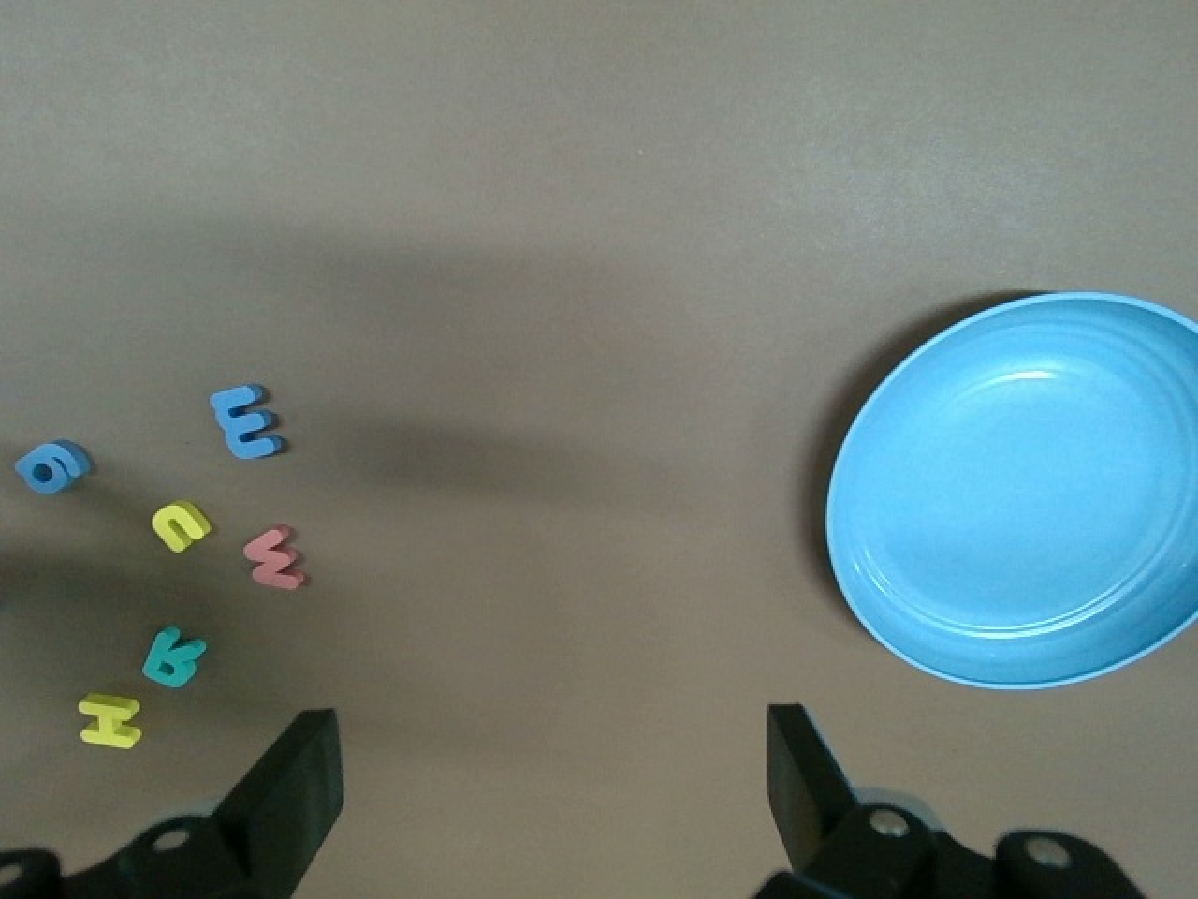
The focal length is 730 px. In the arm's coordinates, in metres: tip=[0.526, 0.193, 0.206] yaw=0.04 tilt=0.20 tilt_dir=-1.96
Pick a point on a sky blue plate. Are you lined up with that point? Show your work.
Sky blue plate: pixel (1013, 497)
Going straight down, the gripper lands at: (611, 449)
Gap right in the picture ≈ 0.198 m
Gap up in the picture ≈ -0.022 m
Picture right, in the arm's axes = (cos(yaw), sin(yaw)) = (cos(0.04), sin(0.04)) = (0.999, 0.040)
Picture up, in the arm's axes = (-sin(yaw), cos(yaw)) = (-0.040, 0.999)
Move = gap right · picture right + gap up · picture up = 0.198 · (0.999, 0.040) + (-0.022) · (-0.040, 0.999) = (0.199, -0.014) m
Target = tip + move = (0.526, 0.193) + (0.199, -0.014) = (0.725, 0.179) m
Length of the move = √(0.199² + (-0.014)²) = 0.199 m
Lined up (within 0.02 m)? 0.199 ≥ 0.02, so no
